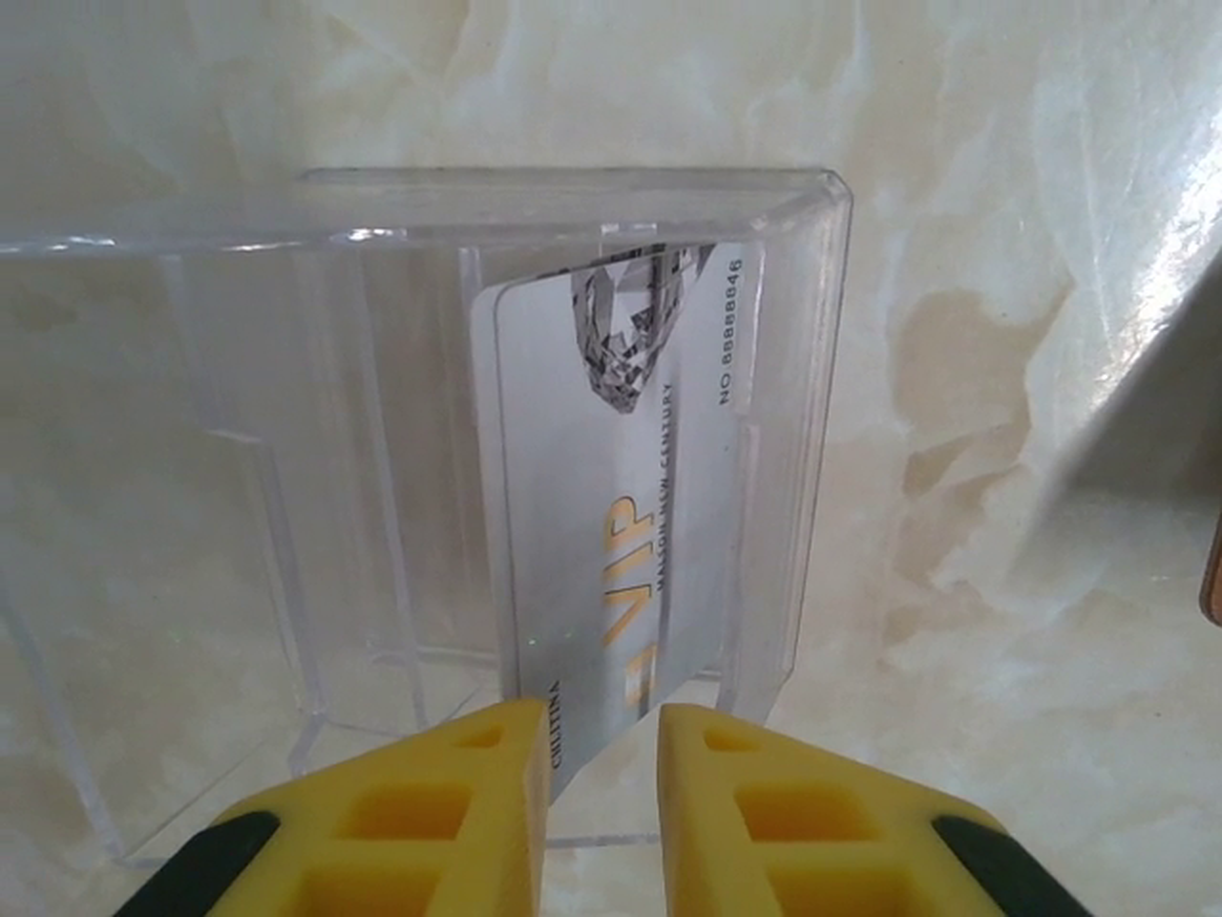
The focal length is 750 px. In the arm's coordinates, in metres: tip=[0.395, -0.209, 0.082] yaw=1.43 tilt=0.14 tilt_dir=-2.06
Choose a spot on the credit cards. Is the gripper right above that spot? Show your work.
Credit cards: pixel (621, 516)
Going straight down, the gripper lands at: (630, 595)
Gap right in the picture ≈ -0.002 m
Gap up in the picture ≈ 0.014 m
Picture right, in the arm's axes = (cos(yaw), sin(yaw)) = (cos(1.43), sin(1.43)) = (0.140, 0.990)
Picture up, in the arm's axes = (-sin(yaw), cos(yaw)) = (-0.990, 0.140)
Move = gap right × picture right + gap up × picture up = -0.002 × (0.140, 0.990) + 0.014 × (-0.990, 0.140) = (-0.014, 0.000) m
Goal = tip + move = (0.395, -0.209) + (-0.014, 0.000) = (0.381, -0.209) m
Length of the move = √((-0.014)² + 0.000²) = 0.014 m
Lined up (within 0.02 m)? 0.014 < 0.02, so yes
